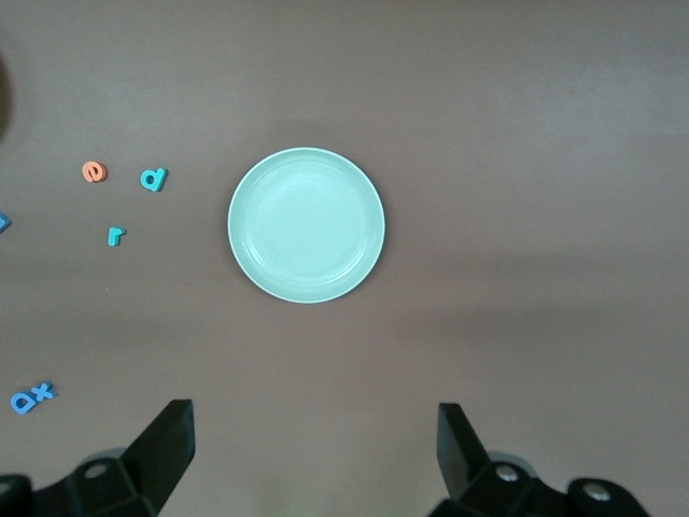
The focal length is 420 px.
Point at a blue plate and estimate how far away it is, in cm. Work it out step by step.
Location: (305, 218)
Edges: (228, 225), (383, 225)
Apparent size = 383 − 228 = 155 px
True size ≈ 19.7 cm
Distance = focal length × true size / apparent size = 420 × 19.7 / 155 = 53.4 cm
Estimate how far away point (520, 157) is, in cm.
53.9
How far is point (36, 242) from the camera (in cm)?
55.3
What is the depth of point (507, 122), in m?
0.529
